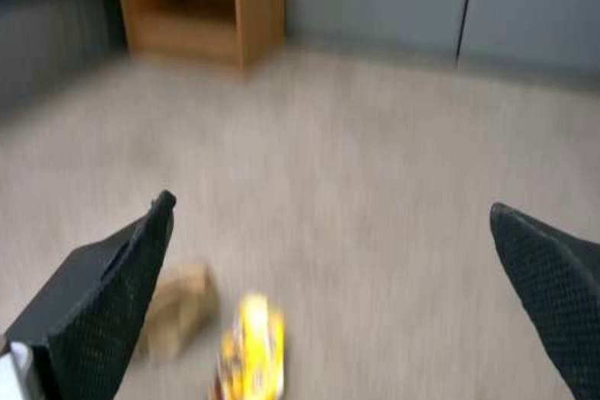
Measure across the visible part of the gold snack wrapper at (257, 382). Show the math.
Real size: about 7.2 cm
Endpoints: (217, 372), (283, 389)
Apparent size = sqrt((283 - 217)^2 + (389 - 372)^2) = 68 px
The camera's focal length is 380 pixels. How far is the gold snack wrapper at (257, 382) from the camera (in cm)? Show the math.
Distance from the camera = focal length * real size / apparent size = 380 * 7.2 / 68 = 40.2 cm
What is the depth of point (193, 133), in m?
0.777
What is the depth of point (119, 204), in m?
0.612
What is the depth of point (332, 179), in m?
0.666
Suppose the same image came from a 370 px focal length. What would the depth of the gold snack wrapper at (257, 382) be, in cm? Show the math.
Distance from the camera = focal length * real size / apparent size = 370 * 7.2 / 68 = 39.2 cm
